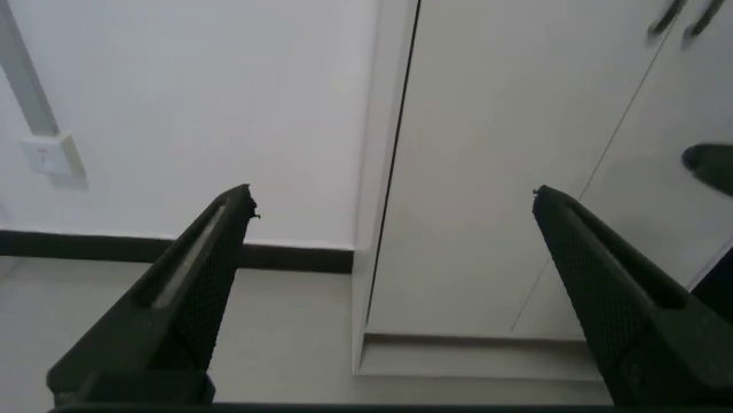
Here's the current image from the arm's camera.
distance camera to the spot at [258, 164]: 29.7 inches.
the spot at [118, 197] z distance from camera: 30.6 inches.
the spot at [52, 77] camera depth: 25.4 inches.
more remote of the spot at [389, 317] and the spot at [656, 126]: The spot at [389, 317].
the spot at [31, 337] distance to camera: 27.6 inches.
